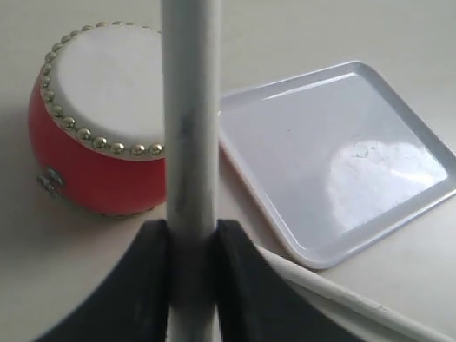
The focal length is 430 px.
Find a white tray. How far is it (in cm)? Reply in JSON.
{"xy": [432, 167], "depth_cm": 46.8}
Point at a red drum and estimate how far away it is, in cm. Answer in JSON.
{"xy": [103, 134], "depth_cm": 26.6}
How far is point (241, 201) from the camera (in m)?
0.38
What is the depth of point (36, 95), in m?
0.29
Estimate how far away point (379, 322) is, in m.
0.35
